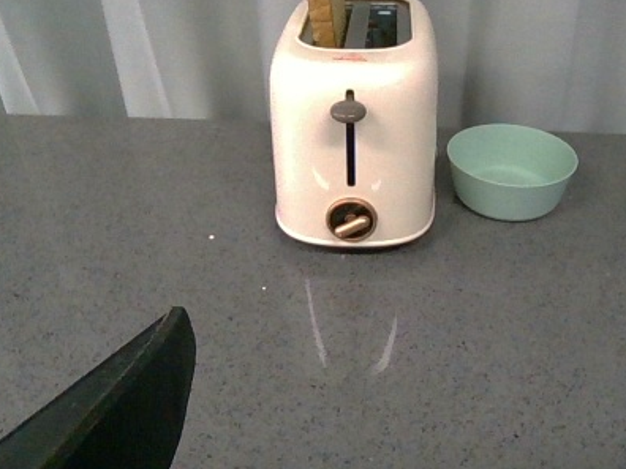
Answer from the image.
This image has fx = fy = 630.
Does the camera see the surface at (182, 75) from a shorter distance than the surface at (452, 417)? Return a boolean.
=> False
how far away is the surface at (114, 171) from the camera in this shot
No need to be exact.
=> Maybe 67 centimetres.
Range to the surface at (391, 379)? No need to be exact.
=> Around 41 centimetres.
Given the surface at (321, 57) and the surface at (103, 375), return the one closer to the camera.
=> The surface at (103, 375) is in front.
